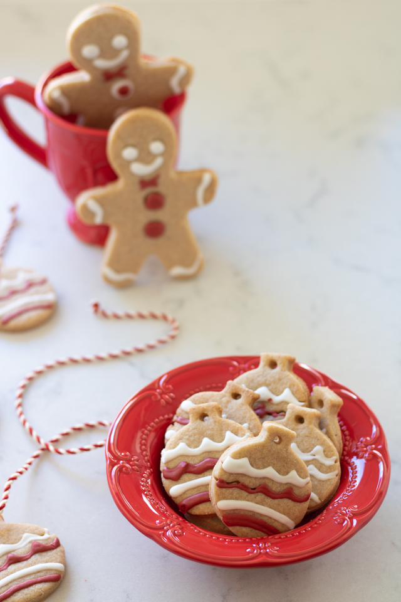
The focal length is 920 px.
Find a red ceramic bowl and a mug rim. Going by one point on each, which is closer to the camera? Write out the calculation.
Red ceramic bowl: at (213, 547), depth ≈ 48.6 cm
Mug rim: at (68, 123), depth ≈ 65.3 cm
Depths: 48.6 < 65.3
Closer to the camera: red ceramic bowl
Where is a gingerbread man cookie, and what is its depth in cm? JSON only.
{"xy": [147, 200], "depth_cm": 67.2}
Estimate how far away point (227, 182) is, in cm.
83.2
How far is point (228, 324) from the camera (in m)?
0.686
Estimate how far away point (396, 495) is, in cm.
56.6
